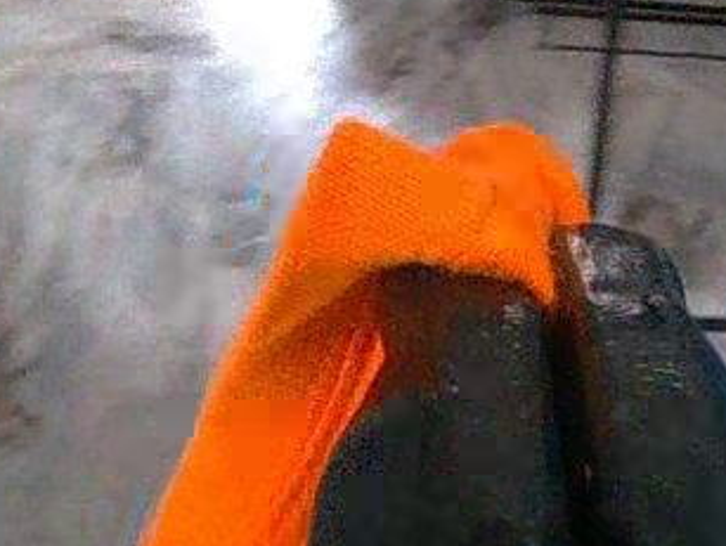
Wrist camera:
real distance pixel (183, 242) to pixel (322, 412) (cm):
108.3
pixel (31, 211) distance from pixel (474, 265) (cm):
117.6
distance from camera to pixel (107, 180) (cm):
122.9
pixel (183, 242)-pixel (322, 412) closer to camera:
pixel (322, 412)
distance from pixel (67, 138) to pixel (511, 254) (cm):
127.8
